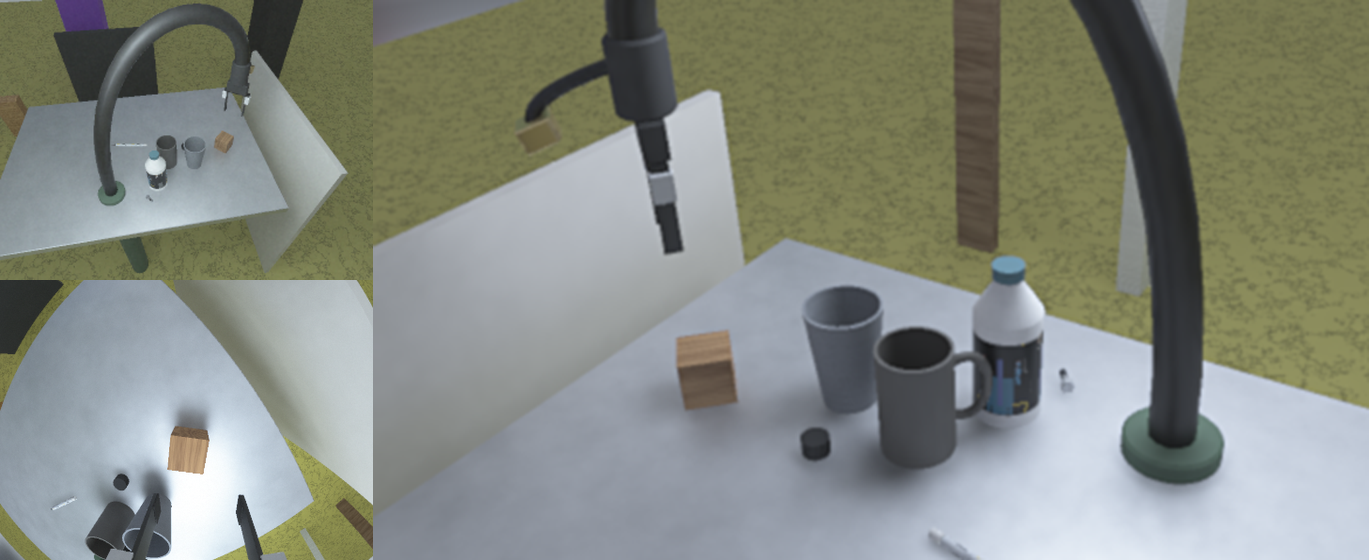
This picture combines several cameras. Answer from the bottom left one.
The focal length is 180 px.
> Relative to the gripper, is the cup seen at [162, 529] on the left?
yes
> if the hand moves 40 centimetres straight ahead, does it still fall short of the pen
no
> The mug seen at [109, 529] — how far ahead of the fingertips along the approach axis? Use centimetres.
9.1 centimetres
